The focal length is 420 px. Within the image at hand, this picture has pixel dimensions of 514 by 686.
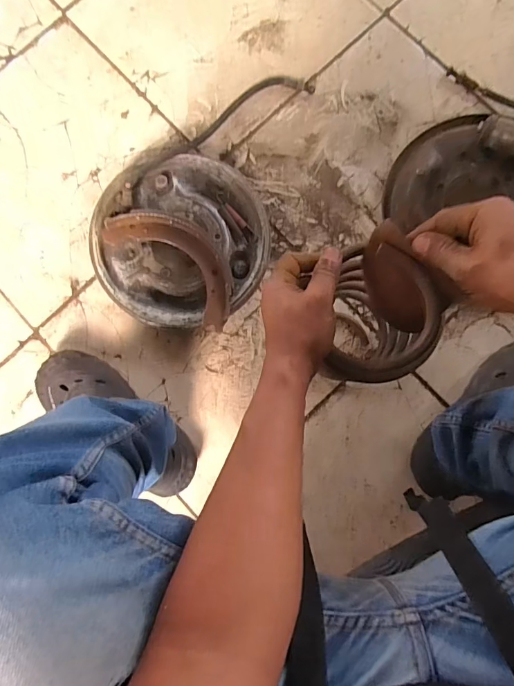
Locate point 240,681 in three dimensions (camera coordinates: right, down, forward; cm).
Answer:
(-0.9, 19.2, 24.0)

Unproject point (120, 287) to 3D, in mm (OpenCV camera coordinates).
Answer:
(-210, -84, 649)

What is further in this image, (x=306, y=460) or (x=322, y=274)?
(x=306, y=460)

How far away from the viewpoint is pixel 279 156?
70.5 cm

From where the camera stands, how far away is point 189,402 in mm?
674

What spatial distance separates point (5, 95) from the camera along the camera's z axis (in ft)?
2.40

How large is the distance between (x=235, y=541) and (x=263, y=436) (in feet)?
0.26

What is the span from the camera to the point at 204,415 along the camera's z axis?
67.2cm

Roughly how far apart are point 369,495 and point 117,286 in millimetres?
503

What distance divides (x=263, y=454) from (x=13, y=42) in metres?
0.85

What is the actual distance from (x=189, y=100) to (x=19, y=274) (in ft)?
1.34

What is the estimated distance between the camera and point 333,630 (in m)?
0.32

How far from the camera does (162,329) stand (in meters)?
0.68

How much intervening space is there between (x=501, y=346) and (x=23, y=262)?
77.9 cm

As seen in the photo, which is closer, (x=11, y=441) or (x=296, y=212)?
(x=11, y=441)

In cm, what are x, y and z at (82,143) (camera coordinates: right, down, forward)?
(-29.6, -33.9, 71.8)

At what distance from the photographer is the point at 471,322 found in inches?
26.16

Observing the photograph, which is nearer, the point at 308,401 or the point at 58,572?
the point at 58,572

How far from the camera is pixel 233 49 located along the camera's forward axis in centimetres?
71.6

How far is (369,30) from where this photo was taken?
28.26 inches

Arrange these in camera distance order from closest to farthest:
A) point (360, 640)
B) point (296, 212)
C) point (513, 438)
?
point (360, 640) → point (513, 438) → point (296, 212)

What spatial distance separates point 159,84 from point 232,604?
768mm

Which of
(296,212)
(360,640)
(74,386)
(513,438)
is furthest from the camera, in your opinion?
(296,212)
